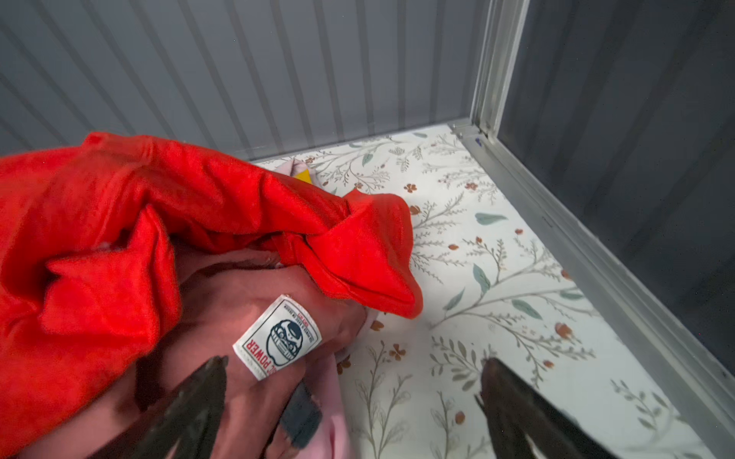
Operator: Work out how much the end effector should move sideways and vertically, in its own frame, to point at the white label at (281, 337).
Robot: 1.6 in left, 1.3 in down.
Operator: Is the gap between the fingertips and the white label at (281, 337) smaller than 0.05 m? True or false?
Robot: False.
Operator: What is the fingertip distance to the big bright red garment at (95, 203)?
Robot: 4.6 in.
